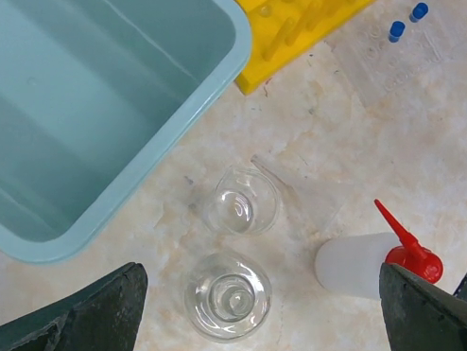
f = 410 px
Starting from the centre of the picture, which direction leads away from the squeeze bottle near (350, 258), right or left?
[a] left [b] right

[a]

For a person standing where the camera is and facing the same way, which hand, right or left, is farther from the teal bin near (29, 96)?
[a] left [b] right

[b]

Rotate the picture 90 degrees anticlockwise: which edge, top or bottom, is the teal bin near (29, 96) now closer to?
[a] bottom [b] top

[a]

